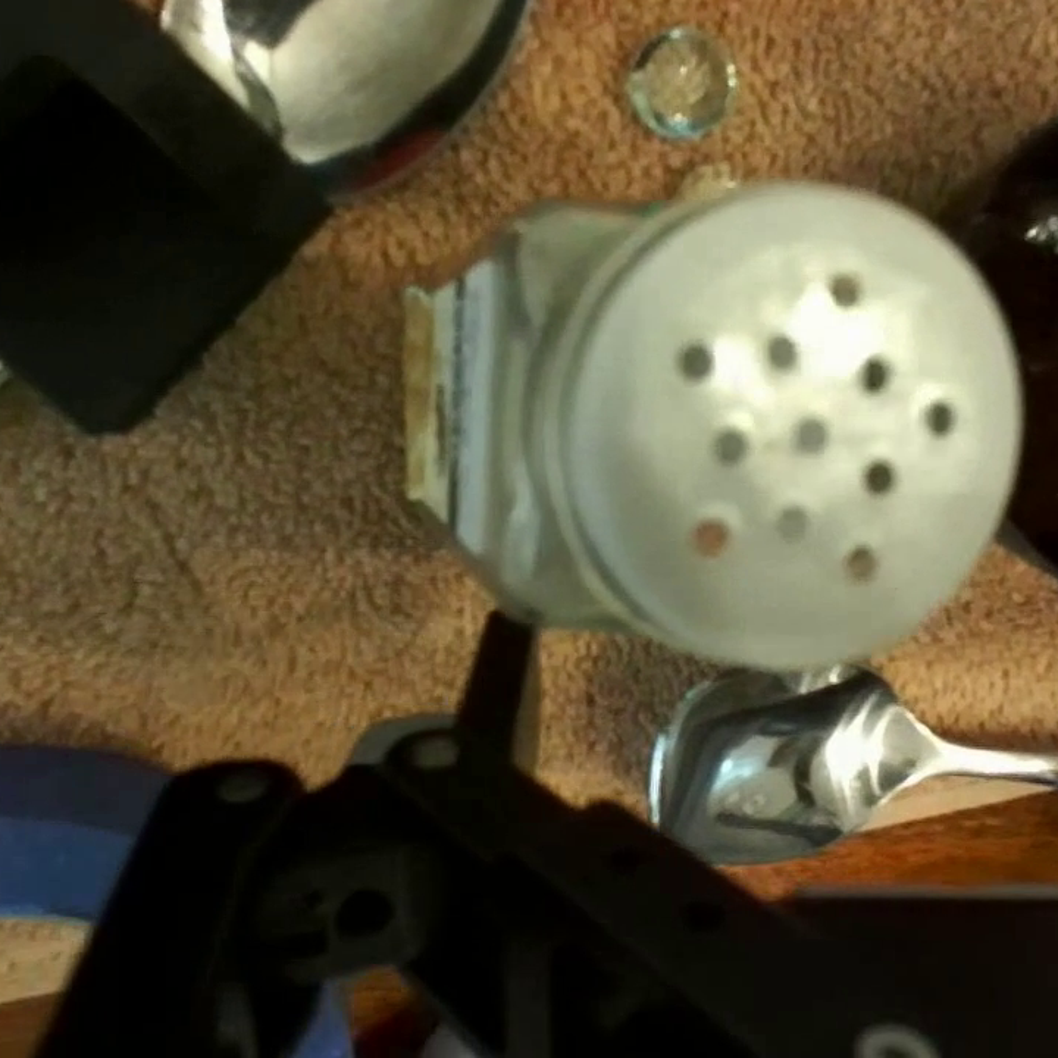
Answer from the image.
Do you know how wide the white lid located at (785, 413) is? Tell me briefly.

Probably around 4.0 centimetres.

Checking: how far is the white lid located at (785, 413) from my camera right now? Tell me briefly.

8.6 centimetres or so.

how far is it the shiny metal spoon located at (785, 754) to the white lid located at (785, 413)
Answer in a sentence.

That's roughly 11.3 centimetres.

